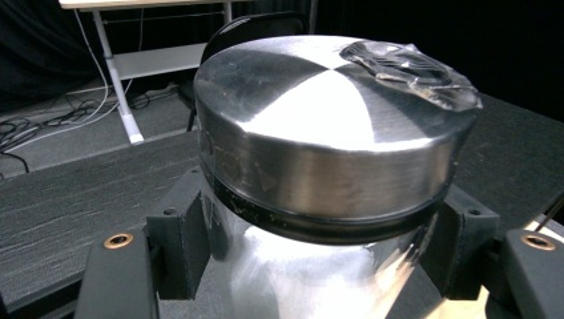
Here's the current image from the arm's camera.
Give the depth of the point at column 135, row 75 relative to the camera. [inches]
It's 65.0 inches away.

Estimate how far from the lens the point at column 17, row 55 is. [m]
About 1.580 metres from the camera.

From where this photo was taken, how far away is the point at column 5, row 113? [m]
Roughly 1.705 metres.

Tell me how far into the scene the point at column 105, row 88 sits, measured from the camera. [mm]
I'd estimate 1887 millimetres.

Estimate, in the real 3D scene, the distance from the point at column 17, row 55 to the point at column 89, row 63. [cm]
roughly 32.8 centimetres

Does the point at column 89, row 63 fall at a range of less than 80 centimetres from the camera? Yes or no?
No

